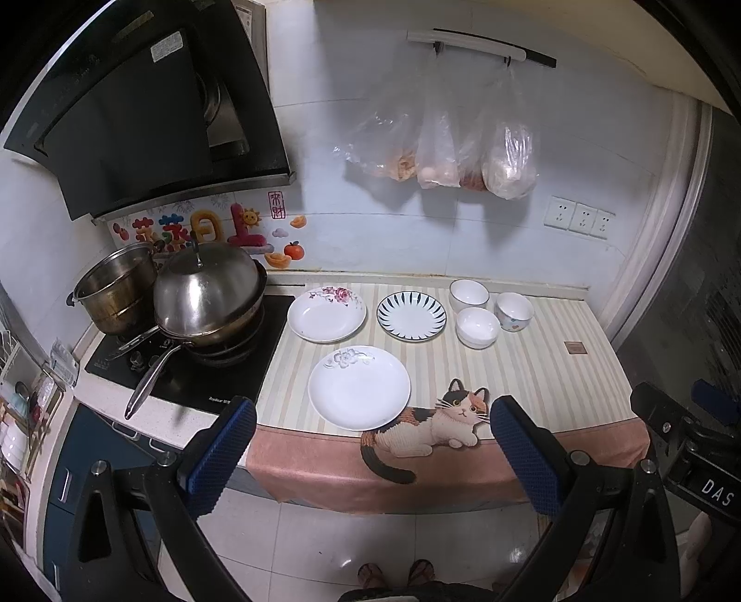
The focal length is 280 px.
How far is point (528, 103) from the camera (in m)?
0.431
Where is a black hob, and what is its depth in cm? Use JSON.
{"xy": [195, 371], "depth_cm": 61.0}
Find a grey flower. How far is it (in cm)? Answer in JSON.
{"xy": [359, 387], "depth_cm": 59.8}
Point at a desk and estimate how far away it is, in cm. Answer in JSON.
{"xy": [547, 380], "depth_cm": 59.1}
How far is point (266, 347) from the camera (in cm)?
67.8
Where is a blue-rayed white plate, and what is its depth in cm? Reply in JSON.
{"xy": [411, 316], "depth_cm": 75.7}
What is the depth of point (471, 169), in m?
0.547
